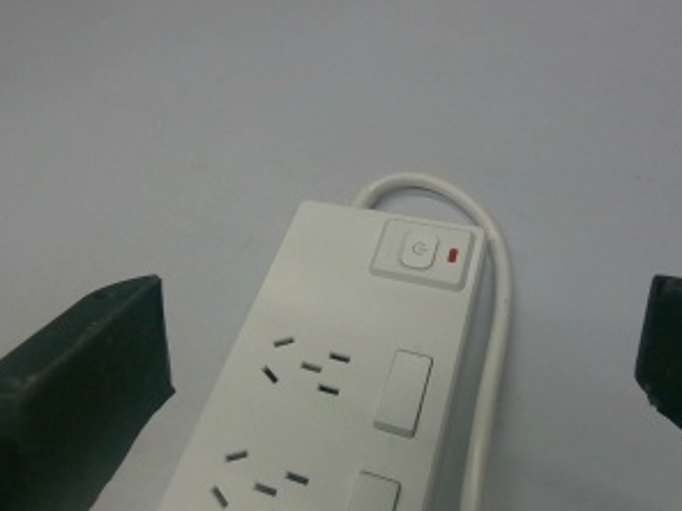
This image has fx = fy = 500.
how far away is the spot at pixel (199, 408) from the camera in this shot
Report lengths in mm. Tell me briefly.
Answer: 211 mm or so.
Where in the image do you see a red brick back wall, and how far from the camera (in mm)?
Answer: I can't answer that: there isn't a red brick back wall in the photo.
